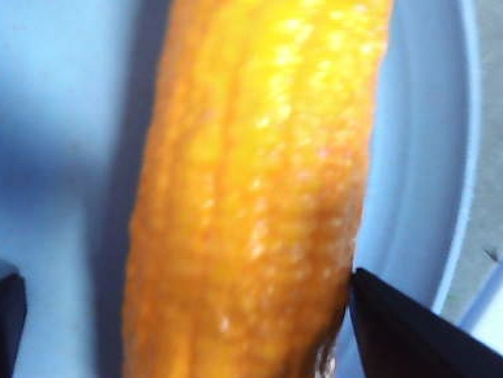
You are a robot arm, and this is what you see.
How long is a straight line from the fingertips to the corn located at column 245, row 223? Answer in a sentence. It's 1 inch.
